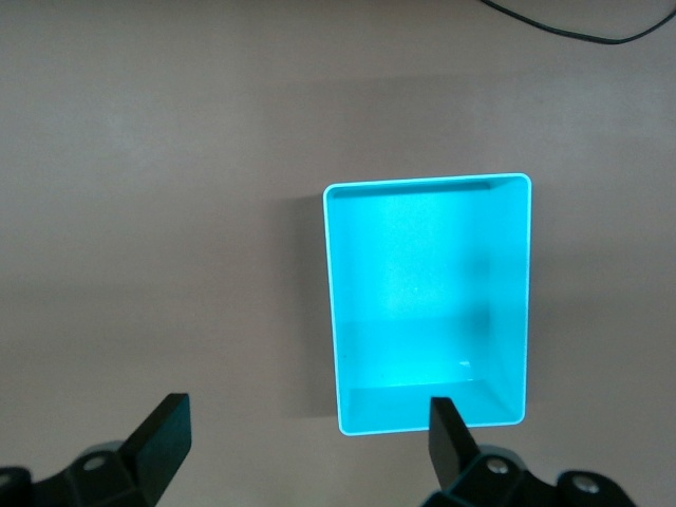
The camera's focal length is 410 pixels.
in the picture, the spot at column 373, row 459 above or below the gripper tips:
below
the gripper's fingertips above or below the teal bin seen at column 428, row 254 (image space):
below
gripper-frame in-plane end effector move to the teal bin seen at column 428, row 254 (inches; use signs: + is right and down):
(+5.5, -0.5)
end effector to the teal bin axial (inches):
16.8
